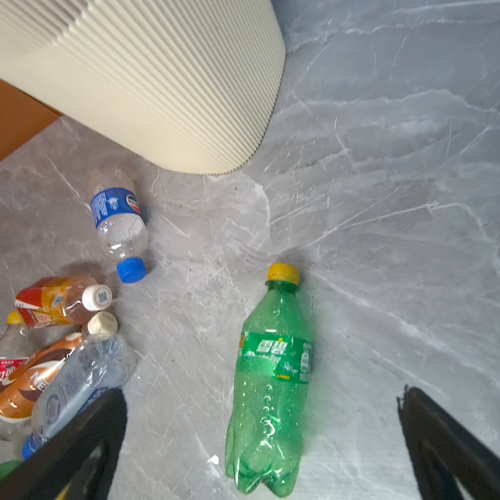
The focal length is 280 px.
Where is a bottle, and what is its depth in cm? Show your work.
Location: (276, 346)
Edges: (235, 375), (308, 383)
Span in pixels = sqrt((308 - 235)^2 + (383 - 375)^2) = 73 px
Actual span ≈ 5.7 cm
Distance from the camera = focal length * actual span / span in pixels = 280 * 5.7 / 73 = 21.9 cm
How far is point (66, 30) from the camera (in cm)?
17.0
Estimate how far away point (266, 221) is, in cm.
30.8
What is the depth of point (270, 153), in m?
0.327
